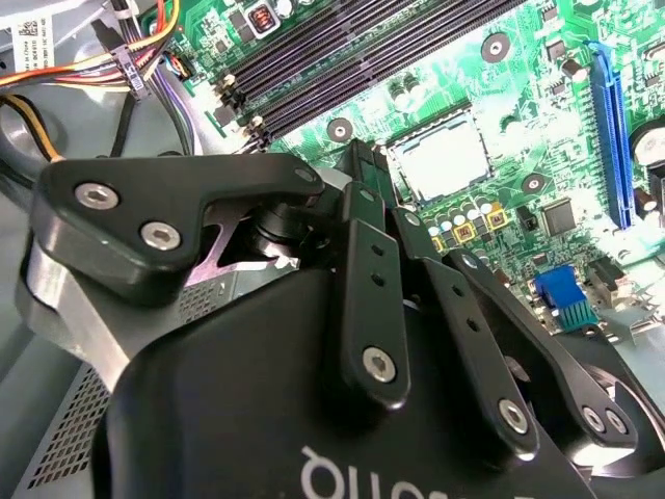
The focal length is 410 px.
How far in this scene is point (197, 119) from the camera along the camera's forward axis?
19.4 centimetres

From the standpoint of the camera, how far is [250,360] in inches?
2.59

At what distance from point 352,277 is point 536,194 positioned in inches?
6.86

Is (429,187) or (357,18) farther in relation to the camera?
(429,187)

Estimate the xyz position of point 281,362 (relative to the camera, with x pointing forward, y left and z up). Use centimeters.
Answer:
(6.8, 0.8, -1.9)

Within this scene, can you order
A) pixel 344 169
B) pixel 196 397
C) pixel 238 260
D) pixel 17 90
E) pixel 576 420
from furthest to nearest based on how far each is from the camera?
pixel 17 90 > pixel 344 169 > pixel 238 260 > pixel 576 420 > pixel 196 397

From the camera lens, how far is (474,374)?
78 mm

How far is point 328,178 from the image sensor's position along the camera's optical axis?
14.4cm

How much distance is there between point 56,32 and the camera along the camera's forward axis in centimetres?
16.8

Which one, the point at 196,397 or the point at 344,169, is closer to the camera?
the point at 196,397

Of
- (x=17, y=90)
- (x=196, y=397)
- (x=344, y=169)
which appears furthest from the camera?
(x=17, y=90)

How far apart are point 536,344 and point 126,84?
6.18 inches

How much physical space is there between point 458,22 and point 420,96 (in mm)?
32

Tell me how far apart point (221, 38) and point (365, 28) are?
0.193ft

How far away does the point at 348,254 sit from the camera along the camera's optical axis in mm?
92

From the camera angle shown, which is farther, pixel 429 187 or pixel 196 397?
pixel 429 187

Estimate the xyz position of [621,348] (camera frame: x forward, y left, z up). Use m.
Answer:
(0.224, -0.160, -0.055)

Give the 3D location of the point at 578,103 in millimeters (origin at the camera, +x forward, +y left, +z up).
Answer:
(190, -115, 67)

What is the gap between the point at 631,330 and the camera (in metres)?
0.223

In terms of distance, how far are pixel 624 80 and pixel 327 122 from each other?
13.5cm

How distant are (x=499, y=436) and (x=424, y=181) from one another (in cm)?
15.3

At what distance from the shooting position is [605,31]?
6.72 inches

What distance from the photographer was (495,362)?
85 millimetres
